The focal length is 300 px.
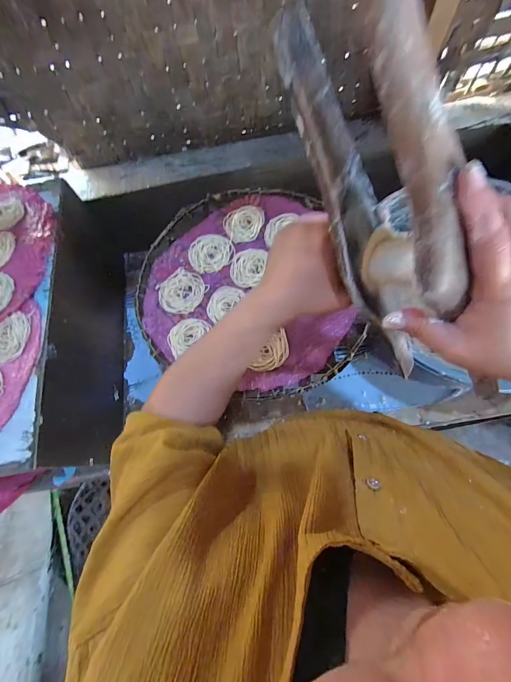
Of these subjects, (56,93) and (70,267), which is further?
(56,93)

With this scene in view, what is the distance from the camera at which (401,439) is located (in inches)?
12.33

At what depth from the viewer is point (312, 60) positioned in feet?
0.533

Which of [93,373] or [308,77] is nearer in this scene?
[308,77]

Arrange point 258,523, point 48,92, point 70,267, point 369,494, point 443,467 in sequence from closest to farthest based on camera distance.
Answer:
point 258,523, point 369,494, point 443,467, point 70,267, point 48,92

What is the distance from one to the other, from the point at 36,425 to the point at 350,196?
0.467m

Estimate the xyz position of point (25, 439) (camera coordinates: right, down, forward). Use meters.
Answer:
(-0.310, 0.133, 0.404)

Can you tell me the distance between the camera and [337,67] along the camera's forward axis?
0.641 meters

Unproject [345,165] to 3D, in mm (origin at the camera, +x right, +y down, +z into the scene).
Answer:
(59, -114, 196)

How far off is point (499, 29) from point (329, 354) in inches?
32.84

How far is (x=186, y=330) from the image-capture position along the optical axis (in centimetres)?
46.7

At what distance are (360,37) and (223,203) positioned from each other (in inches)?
18.20

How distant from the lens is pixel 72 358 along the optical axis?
1.662 ft

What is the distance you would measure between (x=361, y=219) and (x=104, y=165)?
0.822 meters

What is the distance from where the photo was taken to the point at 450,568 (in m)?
0.188

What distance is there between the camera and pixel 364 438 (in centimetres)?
31.2

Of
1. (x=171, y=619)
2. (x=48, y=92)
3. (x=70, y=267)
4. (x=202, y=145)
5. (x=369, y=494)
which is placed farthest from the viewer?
(x=202, y=145)

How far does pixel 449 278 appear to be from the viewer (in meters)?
0.184

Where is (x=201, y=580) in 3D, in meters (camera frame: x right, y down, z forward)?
(-0.031, 0.139, 0.175)

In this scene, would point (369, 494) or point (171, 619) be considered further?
point (369, 494)

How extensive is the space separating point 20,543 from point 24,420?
41.88 inches

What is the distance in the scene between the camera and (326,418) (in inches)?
14.35

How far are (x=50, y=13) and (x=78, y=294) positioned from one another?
47.0 centimetres
